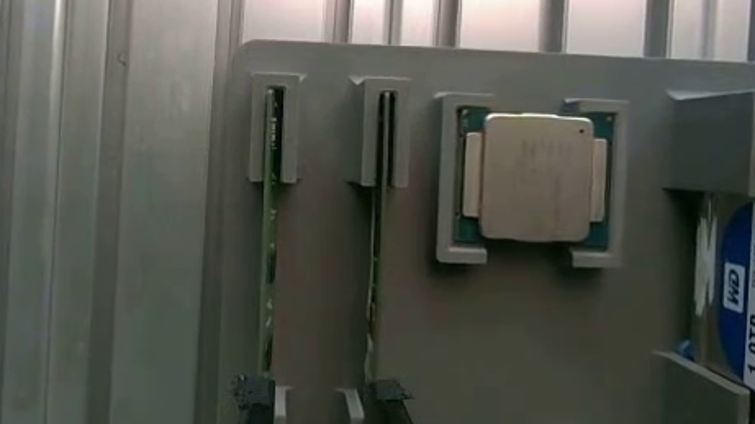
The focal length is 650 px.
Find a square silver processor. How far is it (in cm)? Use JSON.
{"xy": [536, 200], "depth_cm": 21.8}
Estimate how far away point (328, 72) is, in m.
0.232
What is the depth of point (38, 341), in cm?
23.6
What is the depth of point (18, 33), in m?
0.237
